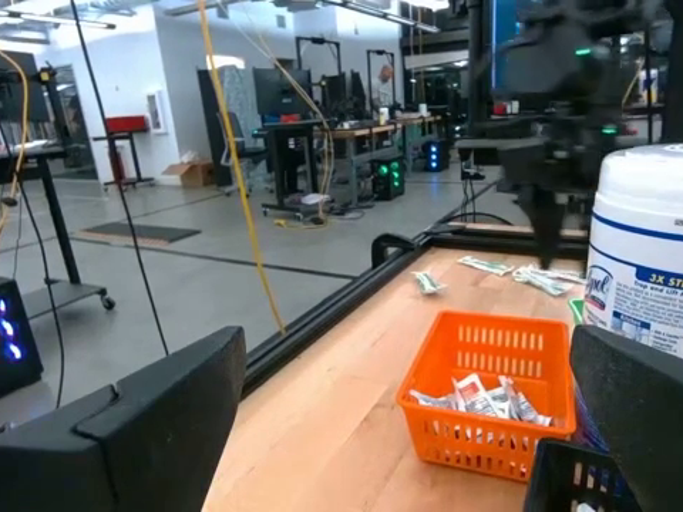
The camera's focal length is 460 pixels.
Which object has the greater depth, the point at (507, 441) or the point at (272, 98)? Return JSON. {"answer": "point at (272, 98)"}
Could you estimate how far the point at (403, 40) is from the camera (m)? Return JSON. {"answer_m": 5.0}
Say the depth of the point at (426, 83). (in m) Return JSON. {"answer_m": 4.9}
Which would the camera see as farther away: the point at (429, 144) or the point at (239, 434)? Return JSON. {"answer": "point at (429, 144)"}
